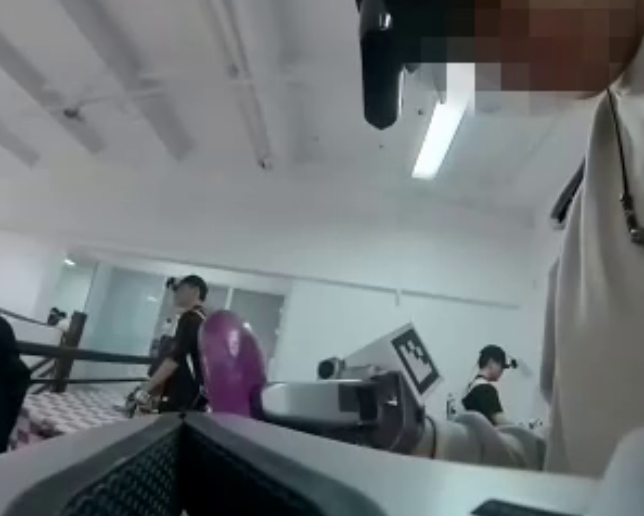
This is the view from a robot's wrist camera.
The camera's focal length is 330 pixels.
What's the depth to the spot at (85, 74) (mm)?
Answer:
~2589 mm
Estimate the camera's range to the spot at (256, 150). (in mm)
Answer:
~3395 mm
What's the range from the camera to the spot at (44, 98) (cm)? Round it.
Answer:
~273 cm
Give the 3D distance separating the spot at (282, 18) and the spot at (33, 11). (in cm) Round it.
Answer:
~234 cm
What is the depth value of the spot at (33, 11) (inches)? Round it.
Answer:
~70 in
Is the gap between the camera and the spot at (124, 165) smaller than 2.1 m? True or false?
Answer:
False
